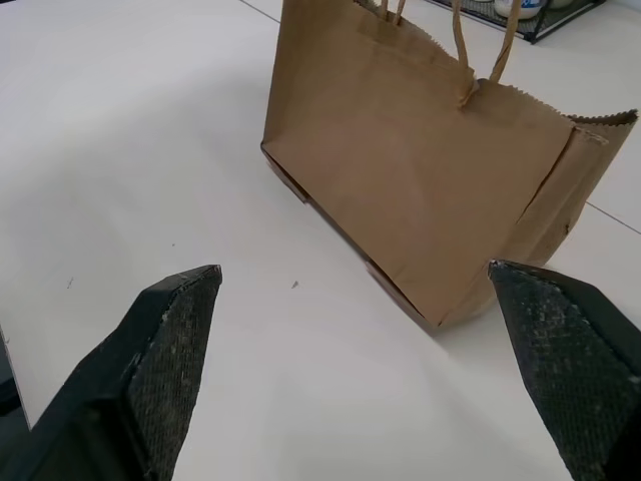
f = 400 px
Relative to the camera, the spot at pixel (524, 259) sits at a depth of 194 mm.
Seen from the camera, the spot at pixel (616, 214) lies at a depth of 302 mm.
In this image, the depth of the spot at pixel (536, 253) is roughly 197 mm.
The camera sees the spot at pixel (290, 15) at a depth of 264 mm.
The segment joining the spot at pixel (536, 253) and the spot at pixel (524, 259) has a length of 8 mm.
